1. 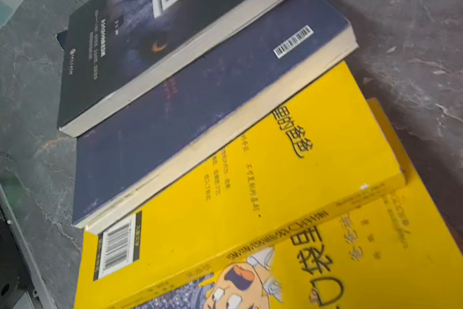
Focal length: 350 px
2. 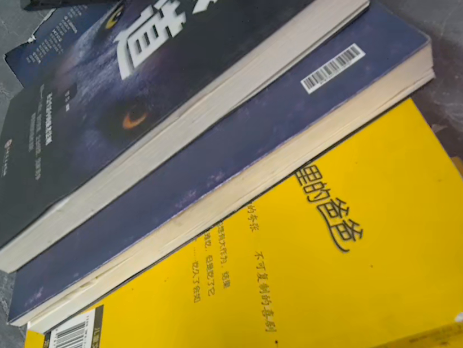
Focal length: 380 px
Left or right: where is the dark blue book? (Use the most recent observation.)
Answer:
right
